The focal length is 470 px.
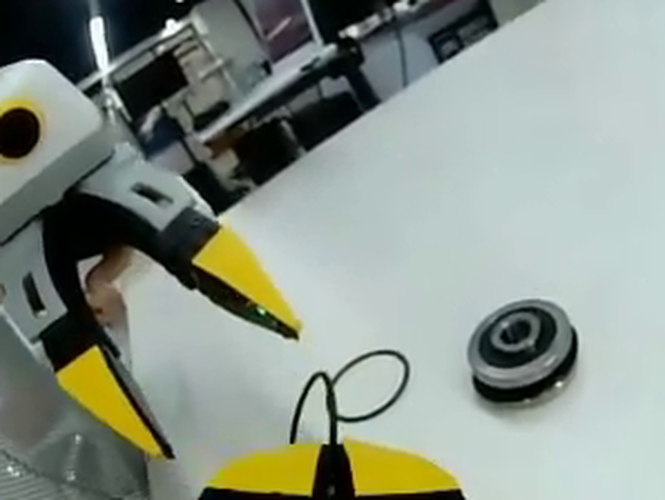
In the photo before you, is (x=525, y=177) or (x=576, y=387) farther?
(x=525, y=177)

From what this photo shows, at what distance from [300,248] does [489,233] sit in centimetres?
17.0

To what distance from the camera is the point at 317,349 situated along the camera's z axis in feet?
0.849

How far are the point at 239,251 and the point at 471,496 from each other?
119 millimetres

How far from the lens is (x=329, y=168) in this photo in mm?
541

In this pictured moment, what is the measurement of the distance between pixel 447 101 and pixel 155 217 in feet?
1.449

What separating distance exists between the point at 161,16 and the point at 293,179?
14.417ft

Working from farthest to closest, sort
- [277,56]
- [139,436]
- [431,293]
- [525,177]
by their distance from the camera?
[277,56], [525,177], [431,293], [139,436]

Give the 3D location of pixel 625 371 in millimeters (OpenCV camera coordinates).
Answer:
(105, 46, 144)

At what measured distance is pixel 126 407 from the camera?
0.457 feet

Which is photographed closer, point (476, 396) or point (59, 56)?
point (476, 396)

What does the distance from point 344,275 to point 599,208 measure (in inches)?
6.50

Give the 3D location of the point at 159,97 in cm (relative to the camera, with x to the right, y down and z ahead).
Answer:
(-120.0, -103.7, 298.5)

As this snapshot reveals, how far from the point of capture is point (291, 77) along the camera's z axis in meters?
0.681

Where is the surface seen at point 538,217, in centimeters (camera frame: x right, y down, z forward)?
(11.7, -1.7, 25.1)

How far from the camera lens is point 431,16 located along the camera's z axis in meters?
1.731

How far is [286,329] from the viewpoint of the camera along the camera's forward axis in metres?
0.161

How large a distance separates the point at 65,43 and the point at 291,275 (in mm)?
4259

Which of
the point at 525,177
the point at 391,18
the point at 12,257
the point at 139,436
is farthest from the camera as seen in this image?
the point at 391,18

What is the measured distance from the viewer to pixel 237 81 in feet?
12.069

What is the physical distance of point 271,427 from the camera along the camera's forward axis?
221 mm

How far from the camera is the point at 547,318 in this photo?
0.538 ft
